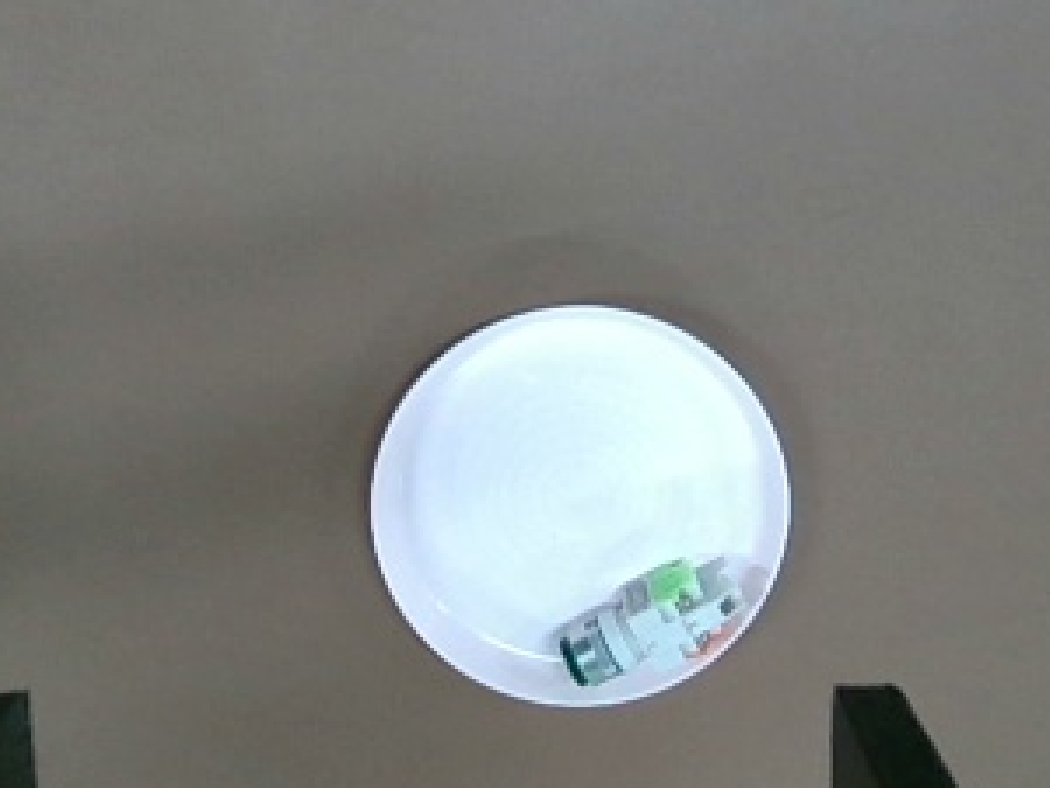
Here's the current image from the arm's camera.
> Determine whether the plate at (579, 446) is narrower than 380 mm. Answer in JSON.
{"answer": true}
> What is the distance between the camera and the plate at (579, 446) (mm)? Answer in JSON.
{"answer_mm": 607}
